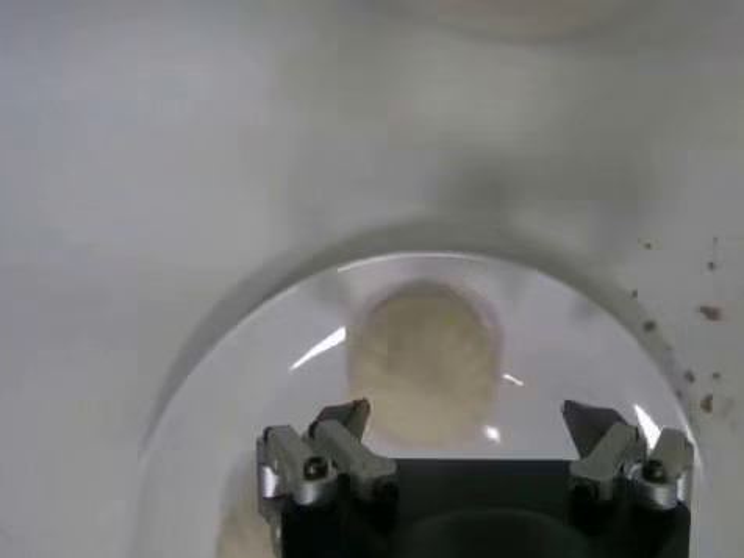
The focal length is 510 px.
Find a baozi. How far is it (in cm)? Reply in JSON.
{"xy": [422, 347], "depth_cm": 27.9}
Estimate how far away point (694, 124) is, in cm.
30.7
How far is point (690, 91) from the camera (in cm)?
30.7
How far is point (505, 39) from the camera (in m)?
0.300
